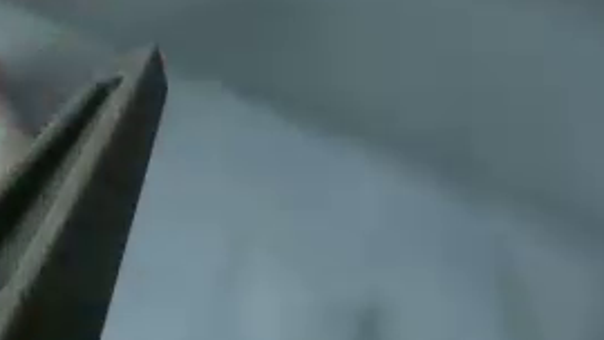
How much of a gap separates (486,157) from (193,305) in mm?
148

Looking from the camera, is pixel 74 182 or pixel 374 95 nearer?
pixel 74 182

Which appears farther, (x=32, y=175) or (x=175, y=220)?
(x=175, y=220)

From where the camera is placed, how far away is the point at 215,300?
1.026ft

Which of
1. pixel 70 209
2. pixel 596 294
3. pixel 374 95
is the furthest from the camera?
pixel 374 95

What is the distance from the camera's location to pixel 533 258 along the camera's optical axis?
1.026ft

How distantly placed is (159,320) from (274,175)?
0.082 metres

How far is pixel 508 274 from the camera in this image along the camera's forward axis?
1.016ft

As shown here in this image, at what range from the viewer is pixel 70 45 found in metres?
0.411

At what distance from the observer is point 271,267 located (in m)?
0.321

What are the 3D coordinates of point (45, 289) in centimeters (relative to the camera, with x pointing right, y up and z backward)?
(-2.8, -1.3, -8.6)

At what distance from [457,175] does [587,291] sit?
78 mm

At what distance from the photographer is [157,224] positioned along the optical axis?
338 mm

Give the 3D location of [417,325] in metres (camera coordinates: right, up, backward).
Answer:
(0.047, -0.062, -0.299)

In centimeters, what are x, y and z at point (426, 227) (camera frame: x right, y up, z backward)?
(5.6, -2.5, -32.7)

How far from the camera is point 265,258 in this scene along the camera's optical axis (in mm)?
324

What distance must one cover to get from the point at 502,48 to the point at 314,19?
10.6 centimetres

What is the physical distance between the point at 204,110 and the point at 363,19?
4.08 inches

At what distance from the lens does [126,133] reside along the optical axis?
109 millimetres

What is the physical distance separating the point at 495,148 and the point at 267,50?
13.5 centimetres

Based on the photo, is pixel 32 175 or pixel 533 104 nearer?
pixel 32 175

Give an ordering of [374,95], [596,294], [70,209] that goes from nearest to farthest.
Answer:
[70,209] → [596,294] → [374,95]

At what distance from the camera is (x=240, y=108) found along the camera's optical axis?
1.234ft
